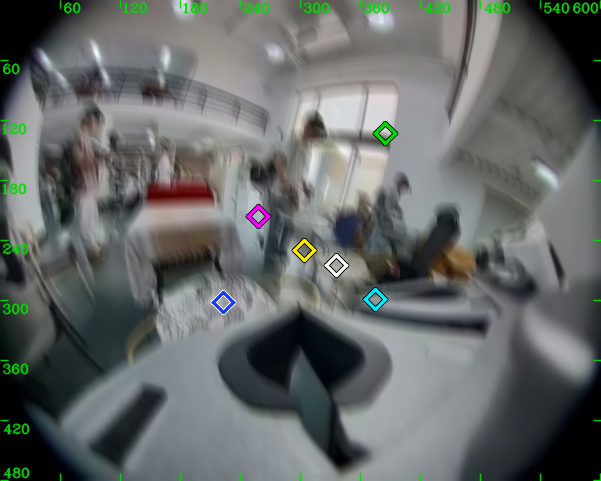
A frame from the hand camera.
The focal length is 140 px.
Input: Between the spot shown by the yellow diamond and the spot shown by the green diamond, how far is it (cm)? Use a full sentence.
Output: The vector from the spot shown by the green diamond to the spot shown by the yellow diamond has a length of 383 centimeters.
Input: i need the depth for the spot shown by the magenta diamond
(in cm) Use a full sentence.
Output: Looking through the camera, the spot shown by the magenta diamond is about 350 centimeters away.
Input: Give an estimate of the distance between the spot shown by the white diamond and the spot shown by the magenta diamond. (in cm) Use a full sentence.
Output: The vector from the spot shown by the white diamond to the spot shown by the magenta diamond has a length of 295 centimeters.
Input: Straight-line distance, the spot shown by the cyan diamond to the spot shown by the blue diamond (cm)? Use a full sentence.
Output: As the crow flies, the spot shown by the cyan diamond to the spot shown by the blue diamond is 60 centimeters.
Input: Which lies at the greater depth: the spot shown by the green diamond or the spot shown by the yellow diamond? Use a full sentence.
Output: Given the spot shown by the green diamond and the spot shown by the yellow diamond, the farther one from the lens is the spot shown by the green diamond.
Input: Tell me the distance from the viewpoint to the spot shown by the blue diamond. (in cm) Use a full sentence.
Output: The depth at the spot shown by the blue diamond is 51 centimeters.
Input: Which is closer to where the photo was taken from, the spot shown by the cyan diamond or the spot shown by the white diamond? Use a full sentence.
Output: Of the spot shown by the cyan diamond and the spot shown by the white diamond, the camera is closer to the spot shown by the cyan diamond.
